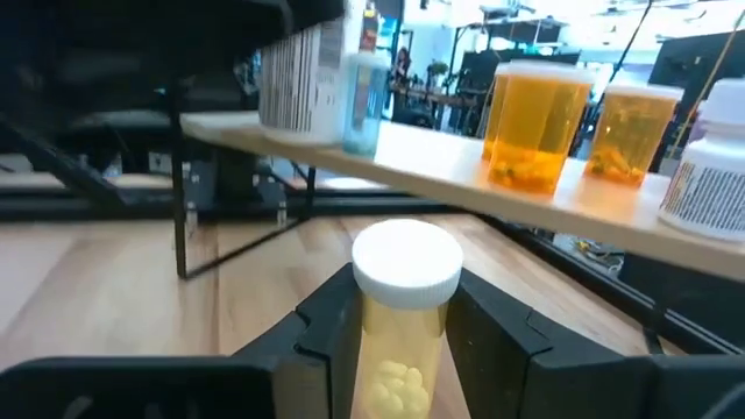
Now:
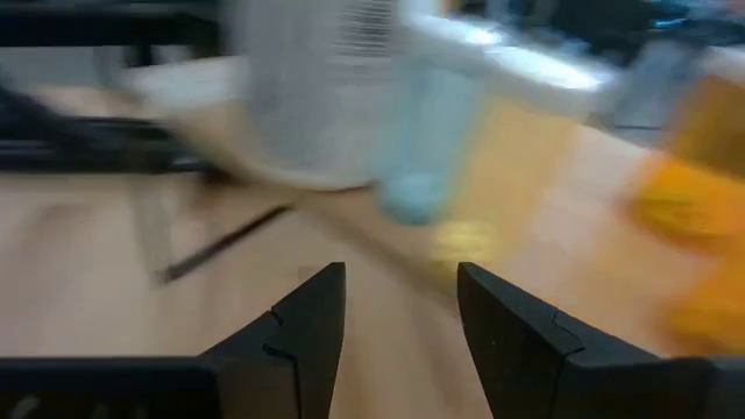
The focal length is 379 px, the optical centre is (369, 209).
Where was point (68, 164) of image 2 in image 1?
[97, 215]
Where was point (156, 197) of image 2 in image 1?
[167, 234]
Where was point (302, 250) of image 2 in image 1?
[284, 261]
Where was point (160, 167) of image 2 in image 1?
[169, 216]
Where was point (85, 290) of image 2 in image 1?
[117, 285]
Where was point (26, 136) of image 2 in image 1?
[66, 197]
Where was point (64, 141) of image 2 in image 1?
[98, 196]
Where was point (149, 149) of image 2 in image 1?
[162, 202]
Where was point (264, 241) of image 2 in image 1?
[255, 256]
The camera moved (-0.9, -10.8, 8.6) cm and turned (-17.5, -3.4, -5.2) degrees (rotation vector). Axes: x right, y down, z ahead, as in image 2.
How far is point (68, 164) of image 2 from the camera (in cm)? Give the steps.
In image 1: (97, 215)
Lens distortion: small
Corrected for the turn = (97, 215) rotated by (17.5, 3.4, 5.2) degrees = (123, 74)
Disparity in y = 74 - 164 = -90 px
Pixels from centre = 74 - 209 = -135 px
Depth = (focal length * move down - pixels from centre * move ahead) / disparity = (379 * (-10.8) - (-135) * 8.6) / (-90) = (-4093.2 - (-1161)) / (-90) = -2932.2 / (-90) = 32.6 cm
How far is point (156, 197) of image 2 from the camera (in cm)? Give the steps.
In image 1: (167, 234)
Lens distortion: small
Corrected for the turn = (167, 234) rotated by (17.5, 3.4, 5.2) degrees = (193, 100)
Disparity in y = 100 - 197 = -97 px
Pixels from centre = 100 - 209 = -109 px
Depth = (focal length * move down - pixels from centre * move ahead) / disparity = (379 * (-10.8) - (-109) * 8.6) / (-97) = (-4093.2 - (-937.4)) / (-97) = -3155.8 / (-97) = 32.5 cm
